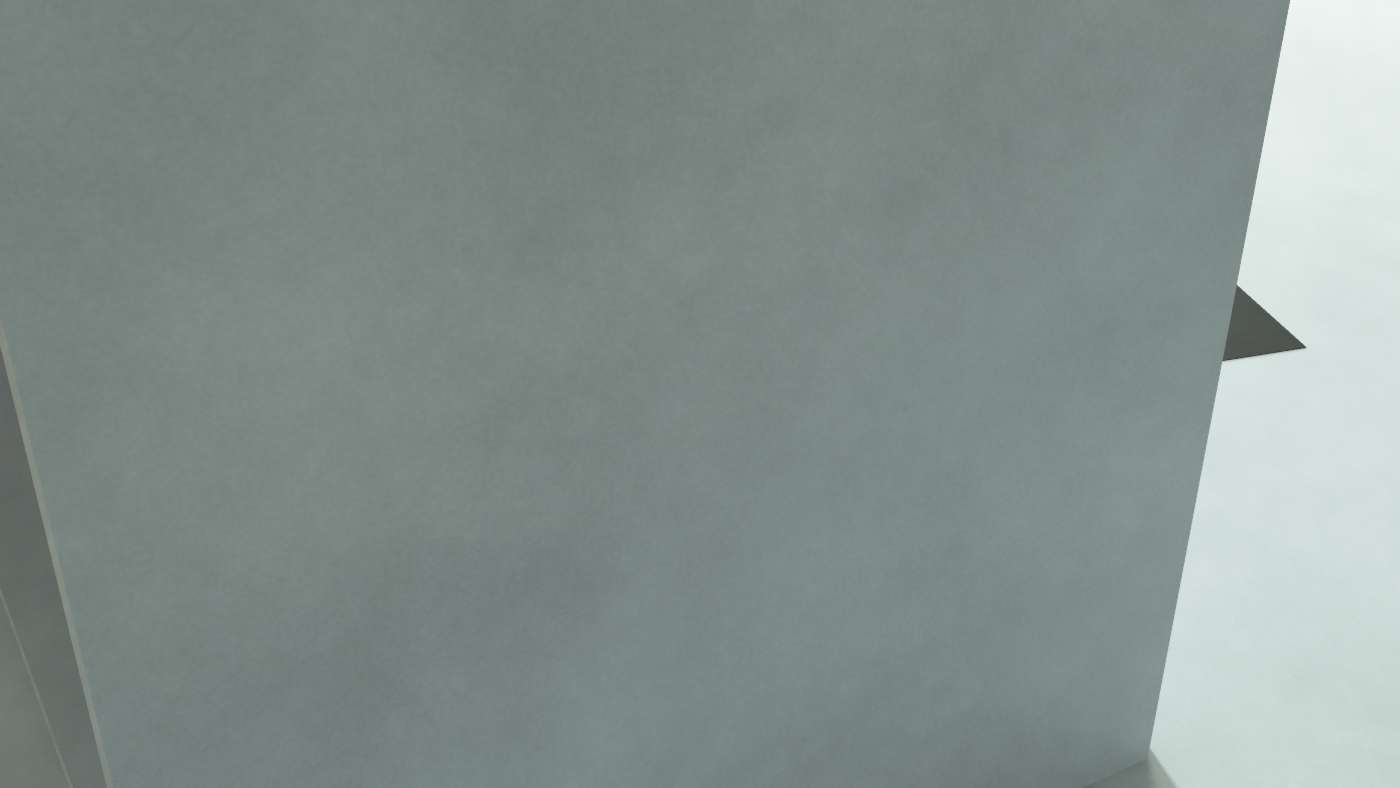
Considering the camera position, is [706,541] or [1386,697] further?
[1386,697]

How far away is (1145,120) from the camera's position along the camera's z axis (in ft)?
0.942

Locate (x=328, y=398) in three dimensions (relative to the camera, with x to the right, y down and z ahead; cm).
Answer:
(-4.9, 0.1, 23.5)

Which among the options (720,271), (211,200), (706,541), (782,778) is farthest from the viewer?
(782,778)

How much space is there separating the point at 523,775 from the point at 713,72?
0.119 metres

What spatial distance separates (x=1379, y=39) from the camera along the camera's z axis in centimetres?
73.6

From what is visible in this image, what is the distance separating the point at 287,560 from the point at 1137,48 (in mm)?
151

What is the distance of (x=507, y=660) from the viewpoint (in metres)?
0.274

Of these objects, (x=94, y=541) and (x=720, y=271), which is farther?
(x=720, y=271)

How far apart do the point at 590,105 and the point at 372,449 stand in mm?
55

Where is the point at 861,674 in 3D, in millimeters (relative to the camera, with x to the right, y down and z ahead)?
(29, 50, 319)

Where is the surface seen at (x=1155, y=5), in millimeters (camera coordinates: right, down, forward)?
(71, -60, 276)

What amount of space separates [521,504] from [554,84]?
64 millimetres

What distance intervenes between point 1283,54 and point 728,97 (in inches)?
21.25

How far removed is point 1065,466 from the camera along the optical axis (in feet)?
1.048

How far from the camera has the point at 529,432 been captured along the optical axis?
0.836 feet

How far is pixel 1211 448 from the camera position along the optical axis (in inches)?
18.95

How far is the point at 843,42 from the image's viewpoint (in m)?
0.249

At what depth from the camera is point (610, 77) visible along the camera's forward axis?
0.766ft

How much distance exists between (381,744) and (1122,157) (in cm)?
14.9

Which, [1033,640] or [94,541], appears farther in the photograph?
[1033,640]

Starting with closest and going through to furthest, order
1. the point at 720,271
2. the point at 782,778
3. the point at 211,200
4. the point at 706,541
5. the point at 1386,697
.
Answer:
the point at 211,200 → the point at 720,271 → the point at 706,541 → the point at 782,778 → the point at 1386,697

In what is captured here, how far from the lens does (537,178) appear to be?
0.235 meters
